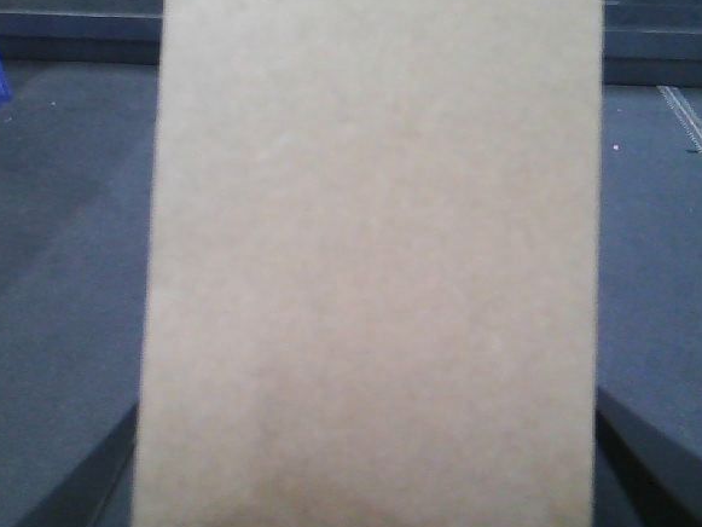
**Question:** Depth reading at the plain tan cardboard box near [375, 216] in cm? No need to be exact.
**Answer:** 8

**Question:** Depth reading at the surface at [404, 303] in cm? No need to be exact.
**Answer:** 8

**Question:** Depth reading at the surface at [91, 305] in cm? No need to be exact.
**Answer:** 55

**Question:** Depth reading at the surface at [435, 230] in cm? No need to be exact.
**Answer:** 8

